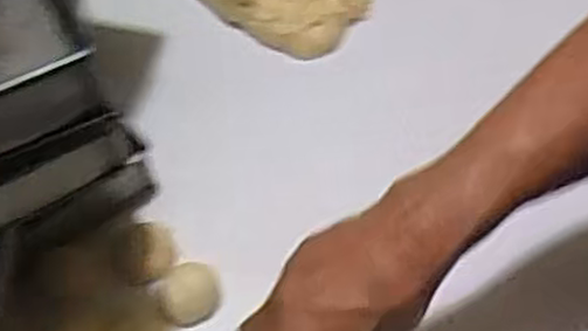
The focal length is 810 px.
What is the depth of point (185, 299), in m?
0.61
